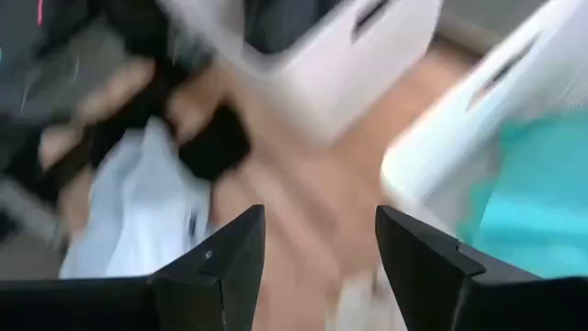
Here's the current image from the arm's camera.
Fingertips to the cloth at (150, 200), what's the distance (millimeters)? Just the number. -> 437
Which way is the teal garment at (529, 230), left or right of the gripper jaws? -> right
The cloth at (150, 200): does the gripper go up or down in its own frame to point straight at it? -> down
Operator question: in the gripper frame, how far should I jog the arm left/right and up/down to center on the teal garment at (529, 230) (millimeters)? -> right by 201 and down by 94
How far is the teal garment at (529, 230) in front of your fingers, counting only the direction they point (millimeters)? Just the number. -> 138
